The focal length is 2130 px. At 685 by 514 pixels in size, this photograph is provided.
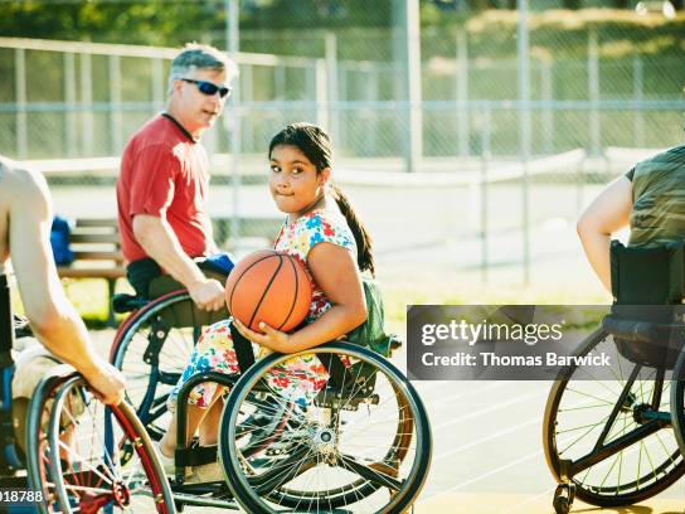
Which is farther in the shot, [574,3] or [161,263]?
[574,3]

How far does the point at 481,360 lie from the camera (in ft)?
35.1

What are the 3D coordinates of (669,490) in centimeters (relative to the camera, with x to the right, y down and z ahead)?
(130, 93, 848)

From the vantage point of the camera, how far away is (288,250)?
762 cm

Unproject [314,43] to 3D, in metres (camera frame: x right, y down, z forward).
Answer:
(-0.70, -5.27, 52.59)

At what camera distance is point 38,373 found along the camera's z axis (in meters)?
6.23

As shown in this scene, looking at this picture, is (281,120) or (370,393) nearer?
(370,393)

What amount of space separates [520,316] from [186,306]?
149 inches

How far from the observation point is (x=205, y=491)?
7.58 metres

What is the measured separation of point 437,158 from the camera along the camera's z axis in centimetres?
4843

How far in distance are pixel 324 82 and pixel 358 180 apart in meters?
25.5

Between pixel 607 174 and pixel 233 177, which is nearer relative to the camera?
pixel 233 177

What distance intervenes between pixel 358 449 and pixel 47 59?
35.3 metres

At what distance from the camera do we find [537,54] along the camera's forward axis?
5235 centimetres

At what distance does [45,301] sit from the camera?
233 inches

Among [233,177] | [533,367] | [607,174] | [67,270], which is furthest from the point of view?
[607,174]

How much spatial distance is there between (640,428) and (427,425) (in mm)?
1198

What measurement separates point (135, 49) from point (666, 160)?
122ft

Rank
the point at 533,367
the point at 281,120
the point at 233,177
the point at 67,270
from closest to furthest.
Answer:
the point at 533,367, the point at 67,270, the point at 233,177, the point at 281,120

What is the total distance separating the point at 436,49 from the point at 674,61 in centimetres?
835

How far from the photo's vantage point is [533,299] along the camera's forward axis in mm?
16678

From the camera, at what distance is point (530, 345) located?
29.1 ft

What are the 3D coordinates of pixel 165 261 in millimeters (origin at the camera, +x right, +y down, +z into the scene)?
(-751, 19, 9032)
